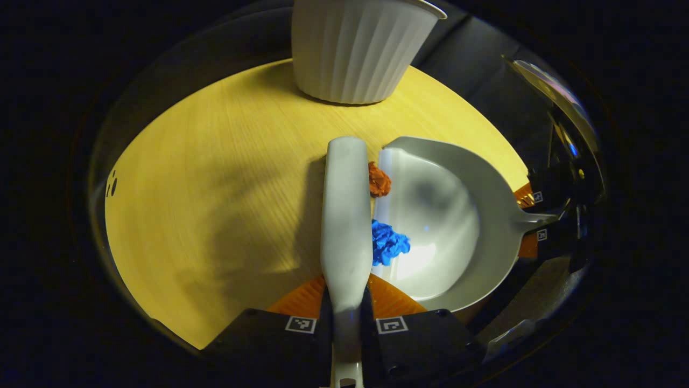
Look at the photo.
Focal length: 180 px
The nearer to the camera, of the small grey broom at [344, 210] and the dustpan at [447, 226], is the small grey broom.
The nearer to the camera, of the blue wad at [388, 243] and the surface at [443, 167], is the blue wad at [388, 243].
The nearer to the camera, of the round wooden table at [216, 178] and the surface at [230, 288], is the surface at [230, 288].
